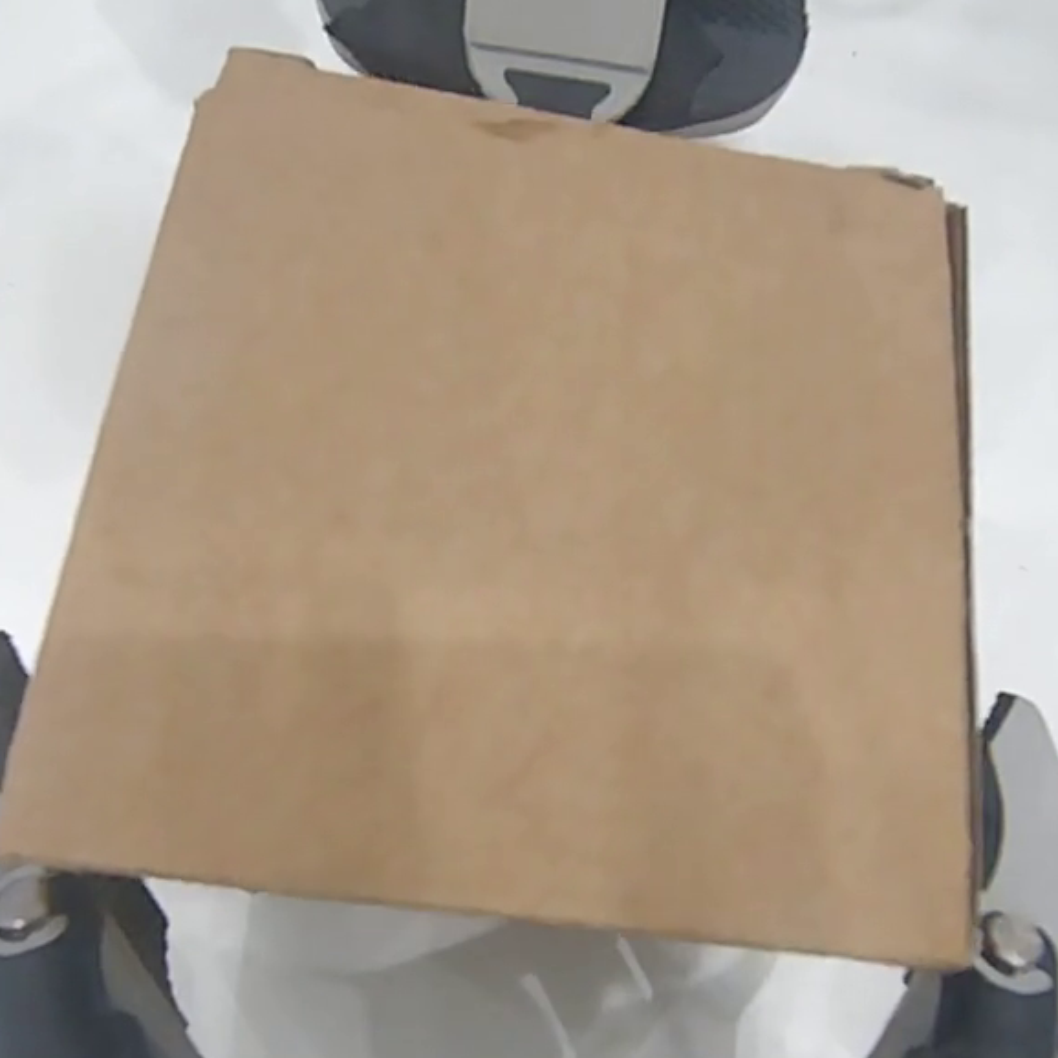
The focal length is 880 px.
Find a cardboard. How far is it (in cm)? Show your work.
Pixel: (522, 533)
Endpoints: (95, 452), (965, 559)
Size in the image = sqrt((965 - 95)^2 + (559 - 452)^2) = 877 px
Actual size ≈ 8.0 cm
Distance = focal length * actual size / size in the image = 880 * 8.0 / 877 = 8.0 cm
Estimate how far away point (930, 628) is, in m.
0.08
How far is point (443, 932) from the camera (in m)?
0.14
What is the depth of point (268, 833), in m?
0.07
